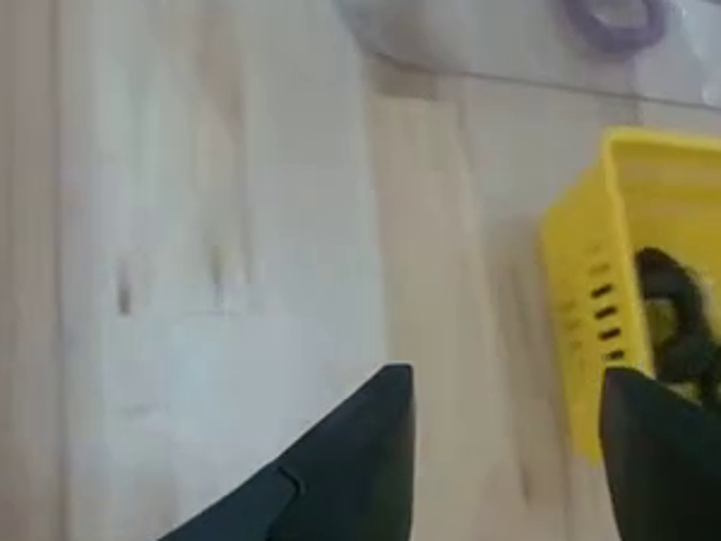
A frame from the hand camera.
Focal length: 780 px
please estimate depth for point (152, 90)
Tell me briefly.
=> Roughly 24.7 centimeters.
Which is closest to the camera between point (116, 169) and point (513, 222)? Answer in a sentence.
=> It's point (116, 169).
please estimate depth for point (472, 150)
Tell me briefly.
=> About 28.9 centimeters from the camera.
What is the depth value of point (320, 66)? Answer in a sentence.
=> I'd say 27.2 centimeters.
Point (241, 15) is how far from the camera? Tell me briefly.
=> Depth: 26.5 centimeters.
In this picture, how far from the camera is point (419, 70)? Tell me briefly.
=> 28.8 centimeters, roughly.
